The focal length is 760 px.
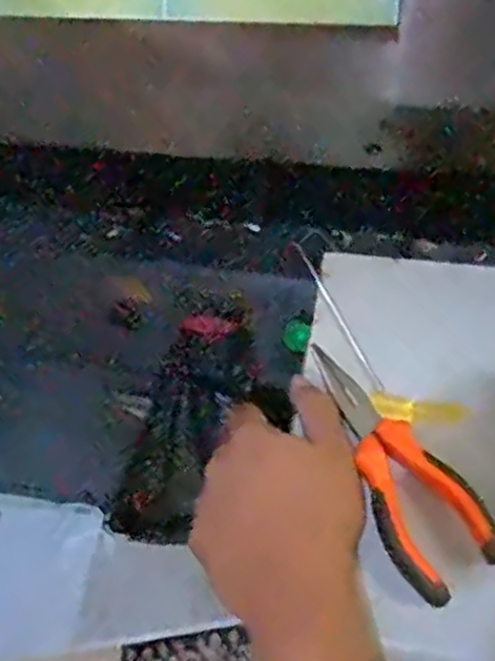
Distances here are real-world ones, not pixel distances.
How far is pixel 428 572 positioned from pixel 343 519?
50mm

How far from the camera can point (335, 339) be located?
48.3 centimetres

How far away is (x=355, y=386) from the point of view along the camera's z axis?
1.484 feet

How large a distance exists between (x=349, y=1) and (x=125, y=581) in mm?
854

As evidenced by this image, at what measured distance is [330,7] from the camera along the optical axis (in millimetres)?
485

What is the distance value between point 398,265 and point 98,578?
771 millimetres

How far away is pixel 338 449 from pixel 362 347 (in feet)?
0.263

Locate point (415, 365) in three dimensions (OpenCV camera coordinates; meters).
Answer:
(0.105, 0.021, 0.471)

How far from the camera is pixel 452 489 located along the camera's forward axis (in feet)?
1.342

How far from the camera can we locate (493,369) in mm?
462

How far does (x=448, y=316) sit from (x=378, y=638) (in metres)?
0.196

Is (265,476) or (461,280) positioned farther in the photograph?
(461,280)

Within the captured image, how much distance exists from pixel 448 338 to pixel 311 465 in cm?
12.7

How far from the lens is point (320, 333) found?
19.16 inches

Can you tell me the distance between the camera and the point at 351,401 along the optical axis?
44.5 centimetres

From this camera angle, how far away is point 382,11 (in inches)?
18.91

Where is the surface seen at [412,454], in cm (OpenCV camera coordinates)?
(9.2, 6.8, 41.9)

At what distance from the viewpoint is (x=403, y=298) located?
1.594 ft

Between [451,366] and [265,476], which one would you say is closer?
[265,476]

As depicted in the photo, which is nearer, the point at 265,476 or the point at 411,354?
the point at 265,476

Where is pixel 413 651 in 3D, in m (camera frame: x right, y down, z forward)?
(0.085, 0.164, 0.392)
